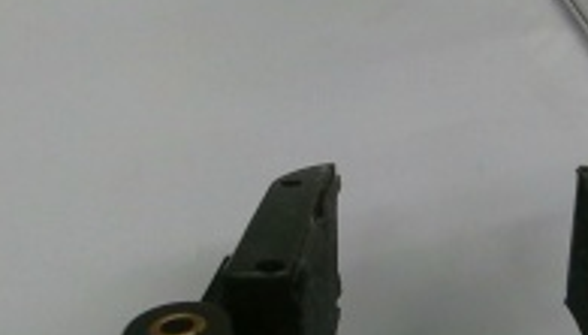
(1) Estimate the distance from the camera to point (218, 134). Report lengths in centimetres. Round it. Digits only.
Solution: 16
(2) Depth reading at point (477, 255) (centimetres)? Round it. Digits only.
Solution: 14
(3) Which is nearer in depth, point (544, 197) or point (242, 104)?
Solution: point (544, 197)
(4) depth of point (490, 58)
Report lengths in centimetres. Round it. Digits only.
Solution: 17
(5) Please determine how far apart point (218, 134) and point (544, 197) are. Report lengths in centimetres. Round it. Digits only.
Solution: 8
(6) From the camera's point of view, is point (541, 288) or point (535, 113) farther away?
Solution: point (535, 113)
